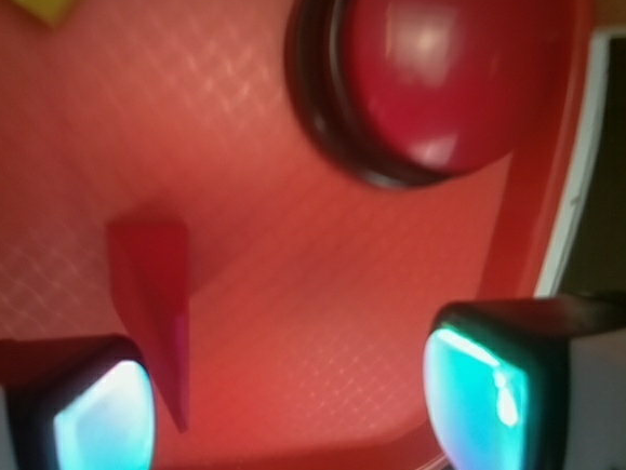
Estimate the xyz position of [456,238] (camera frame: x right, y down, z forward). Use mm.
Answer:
(56, 1, 142)

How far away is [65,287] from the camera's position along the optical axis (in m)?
0.101

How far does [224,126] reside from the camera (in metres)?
0.105

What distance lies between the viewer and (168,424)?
12.4 centimetres

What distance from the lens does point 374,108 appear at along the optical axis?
0.306ft

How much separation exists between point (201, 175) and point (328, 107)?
0.043 m

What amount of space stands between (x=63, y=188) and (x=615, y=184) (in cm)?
22.7

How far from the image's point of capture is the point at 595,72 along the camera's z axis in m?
0.145

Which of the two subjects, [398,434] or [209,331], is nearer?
[209,331]

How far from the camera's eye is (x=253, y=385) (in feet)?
0.427

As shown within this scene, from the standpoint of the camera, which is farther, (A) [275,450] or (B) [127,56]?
(A) [275,450]

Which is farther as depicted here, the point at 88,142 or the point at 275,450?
the point at 275,450

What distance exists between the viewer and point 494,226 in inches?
5.75

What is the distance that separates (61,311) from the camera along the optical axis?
10.3 cm

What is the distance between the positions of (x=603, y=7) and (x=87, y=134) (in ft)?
0.589

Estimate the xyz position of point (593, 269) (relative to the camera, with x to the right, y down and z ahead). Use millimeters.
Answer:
(140, 17, 177)

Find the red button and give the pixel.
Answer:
(435, 70)

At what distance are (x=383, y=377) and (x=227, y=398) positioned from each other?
0.210ft
